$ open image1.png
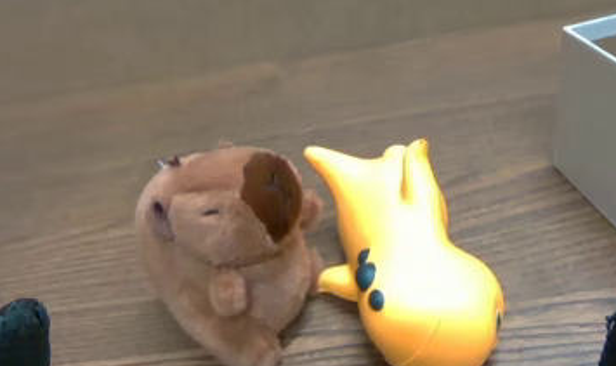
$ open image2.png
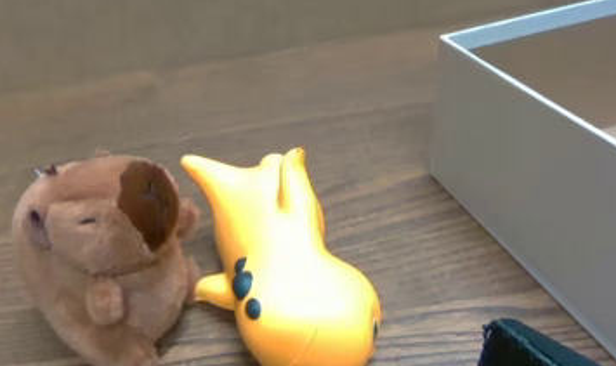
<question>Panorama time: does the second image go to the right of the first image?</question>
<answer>yes</answer>
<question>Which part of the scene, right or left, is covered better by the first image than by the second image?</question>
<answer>left</answer>
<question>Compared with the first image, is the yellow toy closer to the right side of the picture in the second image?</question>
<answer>no</answer>
